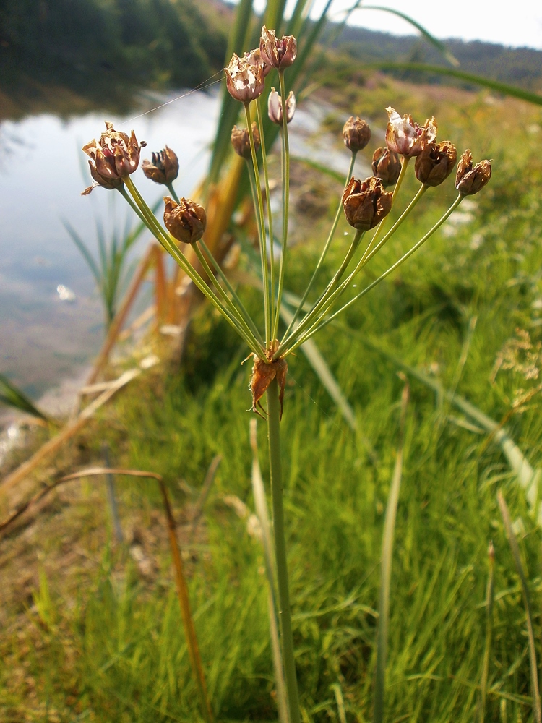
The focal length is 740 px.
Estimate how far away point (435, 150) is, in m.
0.191
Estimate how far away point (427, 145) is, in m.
0.190
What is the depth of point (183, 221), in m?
0.190
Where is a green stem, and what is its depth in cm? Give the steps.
Position in the image: (285, 199)
Endpoints: (274, 338), (283, 71)
Size in the image = √((283 - 274)² + (338 - 71)²) = 267 px
True size ≈ 7.2 cm
Distance from the camera = focal length · true size / size in the image = 740 · 7.2 / 267 = 20.0 cm
